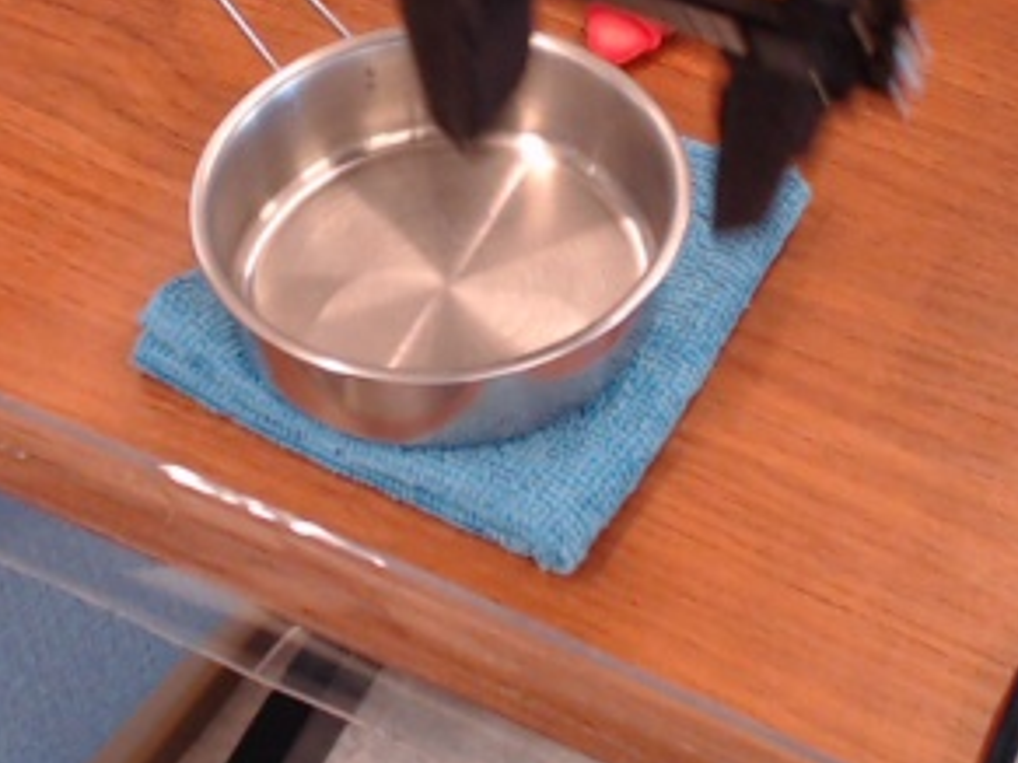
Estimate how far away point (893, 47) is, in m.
0.344
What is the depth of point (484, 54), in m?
0.385
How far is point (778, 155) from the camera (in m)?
0.354
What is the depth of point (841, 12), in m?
0.345
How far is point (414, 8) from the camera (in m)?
0.374
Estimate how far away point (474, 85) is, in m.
0.386
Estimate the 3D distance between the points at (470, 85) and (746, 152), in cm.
5.5
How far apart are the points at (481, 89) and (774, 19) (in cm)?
6.8
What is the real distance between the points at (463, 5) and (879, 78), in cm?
7.3
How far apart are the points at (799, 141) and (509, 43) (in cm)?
6.7
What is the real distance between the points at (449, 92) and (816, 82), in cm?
7.3
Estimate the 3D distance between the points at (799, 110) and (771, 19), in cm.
1.6
